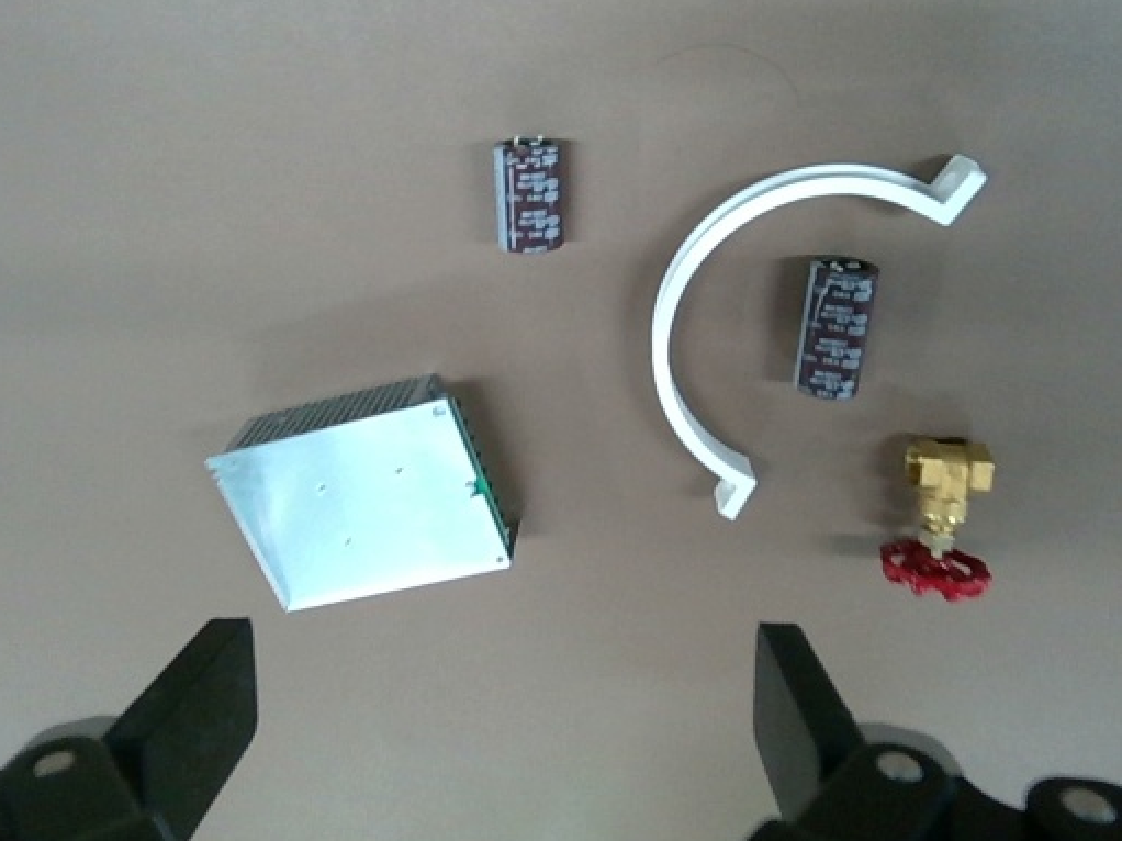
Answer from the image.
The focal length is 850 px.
the move from the capacitor seen at (x=842, y=284) to the white curved clip seen at (x=938, y=200) in camera left/right, up/down, forward/back?
right 3.6 centimetres, up 3.4 centimetres and back 1.5 centimetres
In the robot's view, is the capacitor narrower than 4 centimetres?
yes
